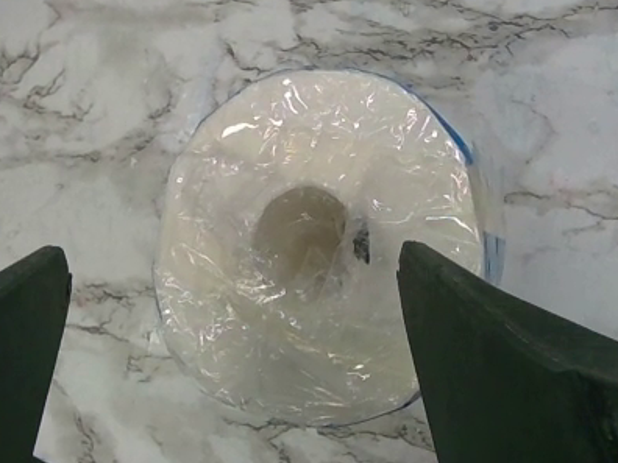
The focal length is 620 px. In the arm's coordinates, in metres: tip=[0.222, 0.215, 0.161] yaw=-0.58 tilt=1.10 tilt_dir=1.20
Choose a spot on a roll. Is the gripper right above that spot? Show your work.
Roll: at (301, 184)
Going straight down, the gripper lands at: (289, 267)
Offset right in the image ~ 0.005 m
Offset up in the image ~ 0.025 m
Image right, in the arm's axes = (cos(yaw), sin(yaw)) = (cos(-0.58), sin(-0.58)) = (0.836, -0.548)
Image up, in the arm's axes = (-sin(yaw), cos(yaw)) = (0.548, 0.836)
Move = offset right * image right + offset up * image up = 0.005 * (0.836, -0.548) + 0.025 * (0.548, 0.836) = (0.018, 0.018) m
New position = tip + move = (0.222, 0.215) + (0.018, 0.018) = (0.240, 0.233) m
Length of the move = sqrt(0.018**2 + 0.018**2) = 0.025 m
Lined up (within 0.02 m)? 0.025 >= 0.02, so no
